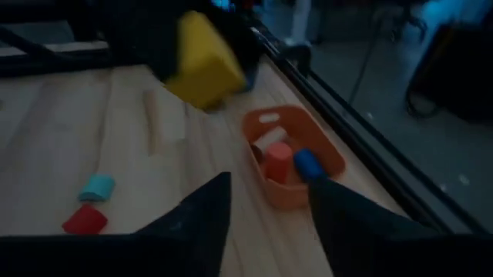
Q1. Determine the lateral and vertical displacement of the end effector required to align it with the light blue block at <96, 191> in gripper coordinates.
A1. 20.3 centimeters to the left / 11.6 centimeters down.

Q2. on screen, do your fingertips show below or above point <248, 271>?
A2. Above.

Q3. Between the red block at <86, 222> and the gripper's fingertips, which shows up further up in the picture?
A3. The gripper's fingertips.

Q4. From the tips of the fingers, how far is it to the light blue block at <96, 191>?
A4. About 29.2 centimeters.

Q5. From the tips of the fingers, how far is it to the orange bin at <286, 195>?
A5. About 19.3 centimeters.

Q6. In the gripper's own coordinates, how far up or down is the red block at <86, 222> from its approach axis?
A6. 13.1 centimeters down.

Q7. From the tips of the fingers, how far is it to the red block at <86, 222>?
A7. About 27.1 centimeters.

